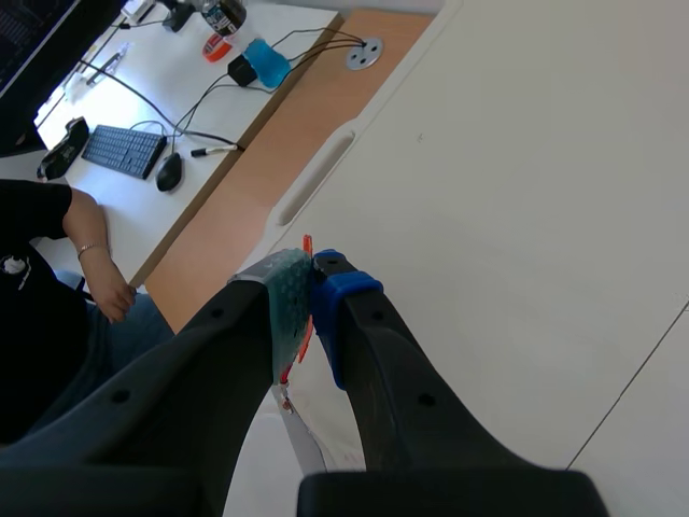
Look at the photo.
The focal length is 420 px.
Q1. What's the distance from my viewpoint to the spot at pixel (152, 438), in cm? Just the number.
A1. 6.3

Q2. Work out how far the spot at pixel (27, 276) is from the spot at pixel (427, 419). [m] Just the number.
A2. 0.996

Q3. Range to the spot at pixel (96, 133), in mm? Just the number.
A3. 1213

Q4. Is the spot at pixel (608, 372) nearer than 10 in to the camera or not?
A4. Yes.

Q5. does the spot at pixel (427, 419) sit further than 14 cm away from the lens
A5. No.

